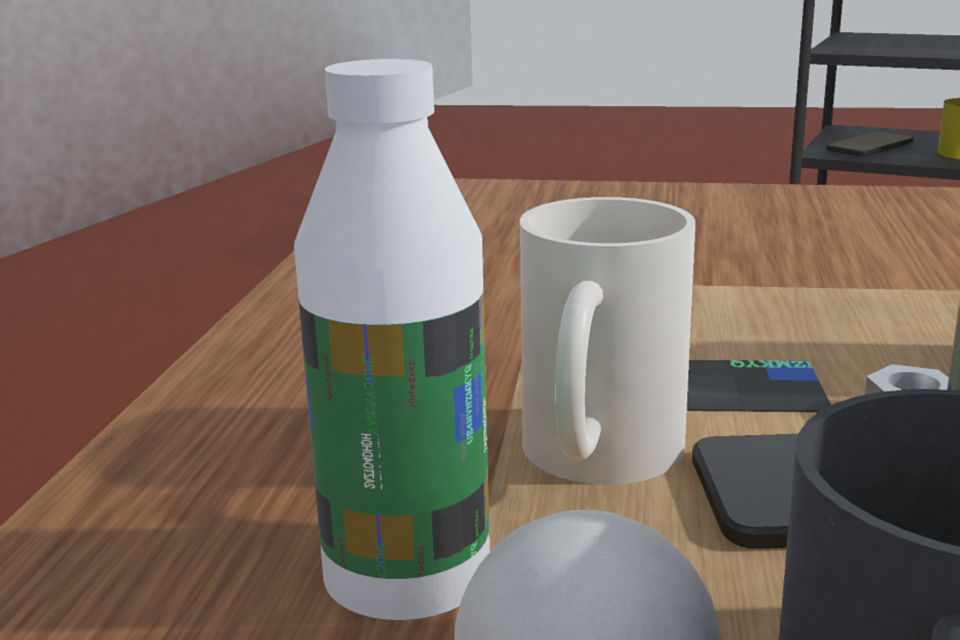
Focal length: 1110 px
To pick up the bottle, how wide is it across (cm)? 5.4
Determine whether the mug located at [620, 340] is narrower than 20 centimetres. yes
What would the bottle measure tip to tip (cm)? 17.0
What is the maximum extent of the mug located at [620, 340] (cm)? 11.4
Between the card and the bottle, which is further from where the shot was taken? card
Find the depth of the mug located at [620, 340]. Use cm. 40.1
